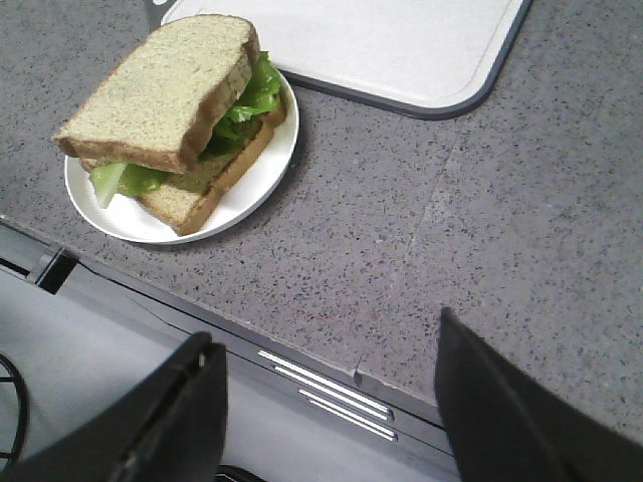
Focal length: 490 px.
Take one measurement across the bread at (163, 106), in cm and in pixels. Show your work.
Physical size ≈ 13.7 cm
Edge pixels: (119, 157), (242, 19)
Size in pixels = √((242 − 119)² + (157 − 19)²) = 185 px
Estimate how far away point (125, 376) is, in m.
1.226
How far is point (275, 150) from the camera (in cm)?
37.7
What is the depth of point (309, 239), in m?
0.343
